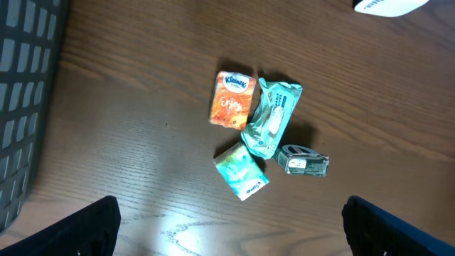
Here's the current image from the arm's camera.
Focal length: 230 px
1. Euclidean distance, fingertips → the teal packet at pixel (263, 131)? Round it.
24 cm
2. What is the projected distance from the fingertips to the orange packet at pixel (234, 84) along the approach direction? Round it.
24 cm
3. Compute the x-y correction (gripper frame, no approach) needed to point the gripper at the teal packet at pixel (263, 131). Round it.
5 cm right, 8 cm down
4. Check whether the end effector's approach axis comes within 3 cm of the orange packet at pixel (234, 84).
Yes
